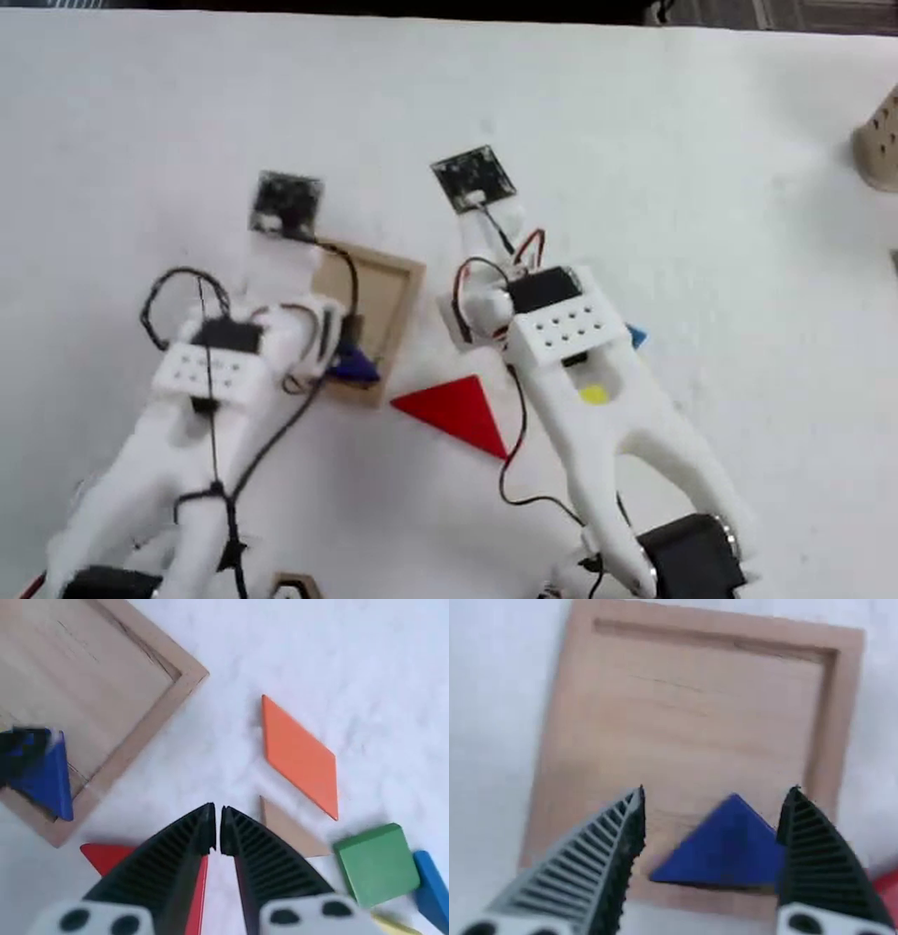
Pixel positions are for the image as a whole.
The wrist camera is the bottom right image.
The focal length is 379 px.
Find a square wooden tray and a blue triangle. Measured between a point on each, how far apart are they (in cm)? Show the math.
Square wooden tray: at (717, 616), depth ≈ 16.1 cm
Blue triangle: at (725, 855), depth ≈ 15.1 cm
Offset in the image plane ≈ 9.8 cm
Depth offset = 16.1 − 15.1 = 1.0 cm
Total distance = √(offset in the image plane² + depth offset²) = √(9.8² + 1.0²) = 9.9 cm
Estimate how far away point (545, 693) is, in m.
0.160
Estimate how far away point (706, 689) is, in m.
0.159
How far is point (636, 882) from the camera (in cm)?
15.3
